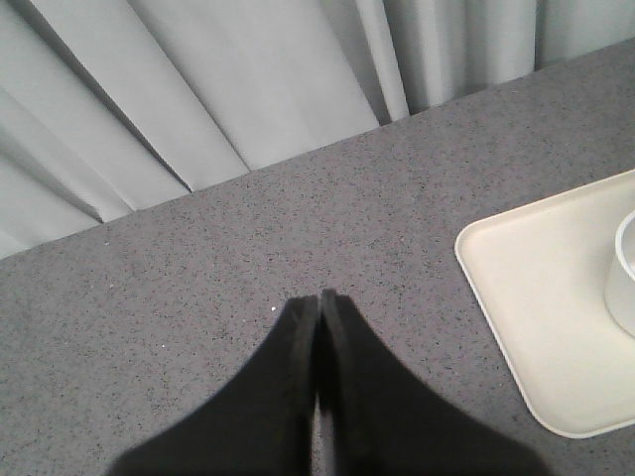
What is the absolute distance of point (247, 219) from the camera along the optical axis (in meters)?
0.628

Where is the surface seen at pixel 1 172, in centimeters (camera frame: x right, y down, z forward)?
(-38.9, -5.4, 60.3)

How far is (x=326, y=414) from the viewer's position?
0.102 m

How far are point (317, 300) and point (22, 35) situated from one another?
0.507 metres

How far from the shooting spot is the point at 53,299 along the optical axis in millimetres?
640

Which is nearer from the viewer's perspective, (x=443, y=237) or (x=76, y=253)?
(x=443, y=237)

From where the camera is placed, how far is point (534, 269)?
47.5cm

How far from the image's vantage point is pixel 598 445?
14.65 inches

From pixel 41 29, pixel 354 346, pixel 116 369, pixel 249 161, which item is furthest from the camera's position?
pixel 249 161

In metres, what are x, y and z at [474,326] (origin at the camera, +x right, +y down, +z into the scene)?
(0.147, 0.104, 0.458)

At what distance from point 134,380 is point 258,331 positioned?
0.479ft

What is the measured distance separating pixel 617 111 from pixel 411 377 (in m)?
0.601

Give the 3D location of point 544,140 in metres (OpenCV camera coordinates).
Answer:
(0.262, -0.088, 0.568)

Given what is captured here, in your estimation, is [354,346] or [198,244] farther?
[198,244]

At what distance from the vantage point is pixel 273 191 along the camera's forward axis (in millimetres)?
646

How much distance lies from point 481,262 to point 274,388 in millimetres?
453

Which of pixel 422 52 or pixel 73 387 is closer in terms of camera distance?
pixel 73 387

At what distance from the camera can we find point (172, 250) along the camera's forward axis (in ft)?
2.078

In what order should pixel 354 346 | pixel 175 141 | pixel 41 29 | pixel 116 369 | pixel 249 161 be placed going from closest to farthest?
pixel 354 346 → pixel 41 29 → pixel 116 369 → pixel 175 141 → pixel 249 161

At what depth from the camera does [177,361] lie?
20.86 inches

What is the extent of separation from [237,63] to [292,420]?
550mm

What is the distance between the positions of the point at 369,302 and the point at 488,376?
0.133 meters

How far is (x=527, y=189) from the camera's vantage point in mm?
534
